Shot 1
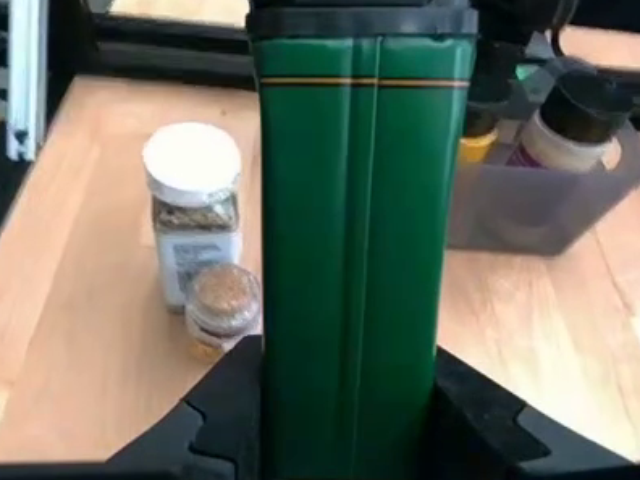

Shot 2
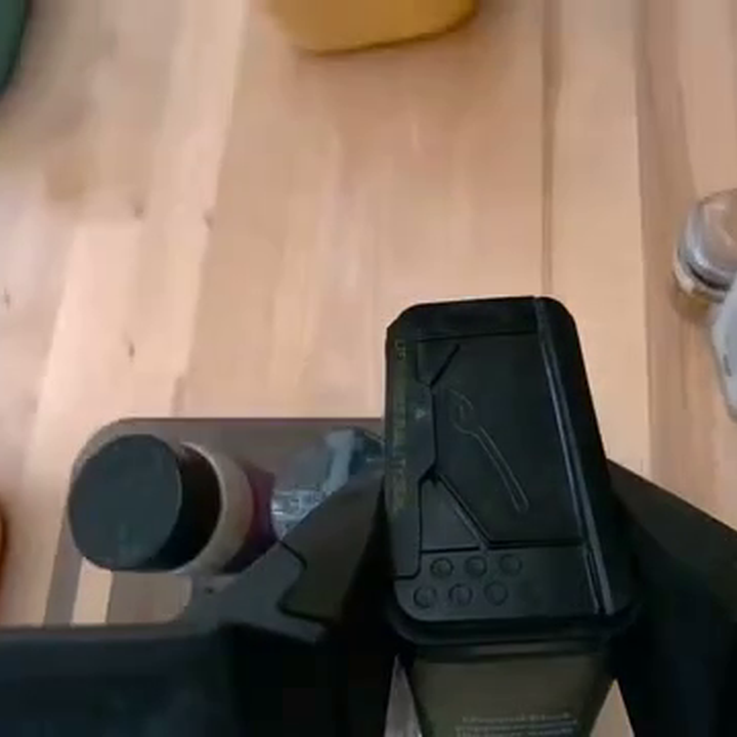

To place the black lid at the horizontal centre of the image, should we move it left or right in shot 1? Left.
